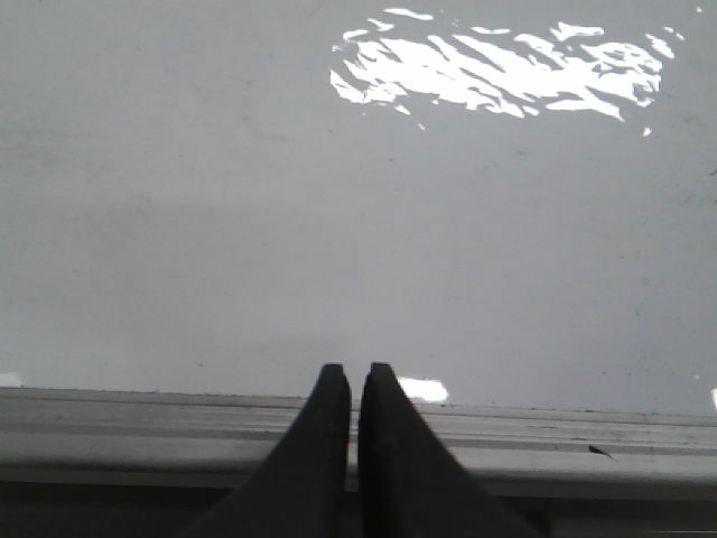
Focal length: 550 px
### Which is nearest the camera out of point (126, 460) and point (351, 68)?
point (126, 460)

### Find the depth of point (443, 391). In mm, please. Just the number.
174

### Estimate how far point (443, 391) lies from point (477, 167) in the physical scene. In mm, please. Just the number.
74

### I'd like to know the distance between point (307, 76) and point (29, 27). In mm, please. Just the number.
91

